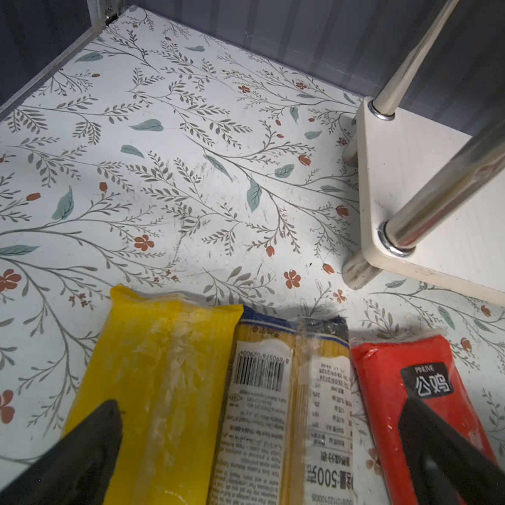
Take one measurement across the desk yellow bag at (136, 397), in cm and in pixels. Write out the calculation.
Actual span ~ 8.0 cm
Edges: (79, 387), (220, 414)
Apparent span = sqrt((220 - 79)**2 + (414 - 387)**2) = 144 px
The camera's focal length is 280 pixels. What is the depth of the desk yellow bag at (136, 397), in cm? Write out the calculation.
Depth = focal length * actual span / apparent span = 280 * 8.0 / 144 = 15.6 cm
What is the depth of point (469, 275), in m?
0.22
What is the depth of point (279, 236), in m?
0.27
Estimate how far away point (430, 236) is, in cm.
22.5
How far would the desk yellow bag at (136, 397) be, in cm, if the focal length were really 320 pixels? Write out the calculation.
Depth = focal length * actual span / apparent span = 320 * 8.0 / 144 = 17.8 cm
